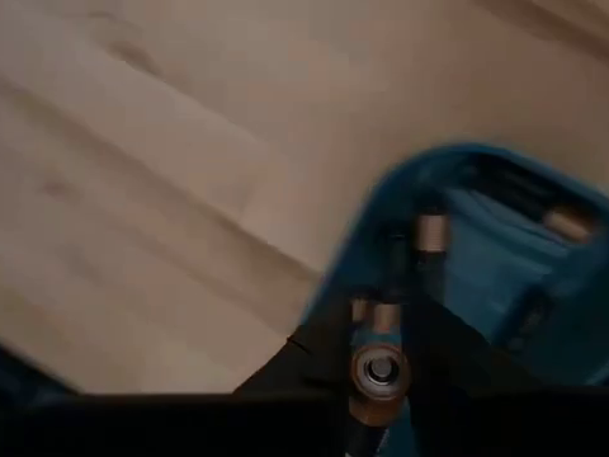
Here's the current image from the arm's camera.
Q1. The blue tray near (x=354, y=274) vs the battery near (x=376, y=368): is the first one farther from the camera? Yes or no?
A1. yes

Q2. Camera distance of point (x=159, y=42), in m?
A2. approximately 0.185 m

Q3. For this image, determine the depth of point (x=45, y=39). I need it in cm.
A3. approximately 20.5 cm

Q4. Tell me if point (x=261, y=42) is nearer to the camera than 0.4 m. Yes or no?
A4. yes

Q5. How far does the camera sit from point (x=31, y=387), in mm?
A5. approximately 327 mm

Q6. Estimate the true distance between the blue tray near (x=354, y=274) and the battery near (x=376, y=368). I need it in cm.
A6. approximately 10.6 cm

